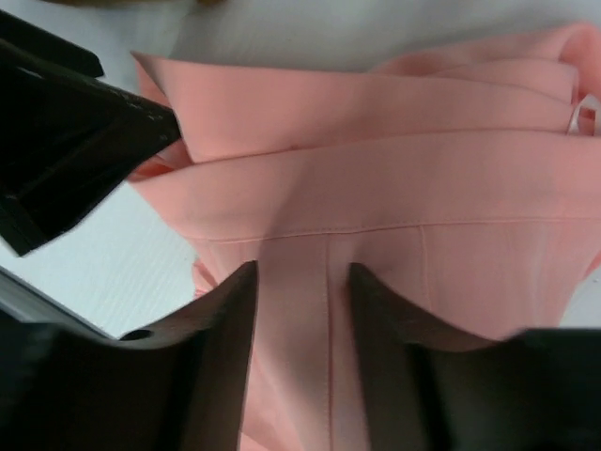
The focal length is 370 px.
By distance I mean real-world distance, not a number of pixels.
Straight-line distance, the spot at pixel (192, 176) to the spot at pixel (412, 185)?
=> 104 mm
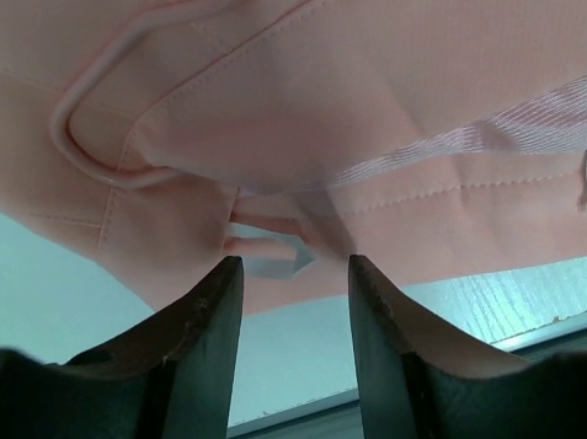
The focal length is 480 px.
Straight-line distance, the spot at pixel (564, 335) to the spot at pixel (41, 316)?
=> 209 mm
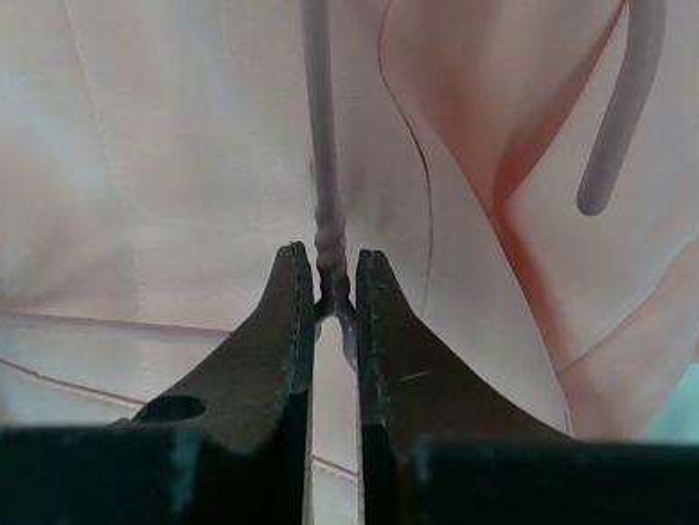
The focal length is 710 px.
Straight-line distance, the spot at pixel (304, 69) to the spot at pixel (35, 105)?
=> 99 mm
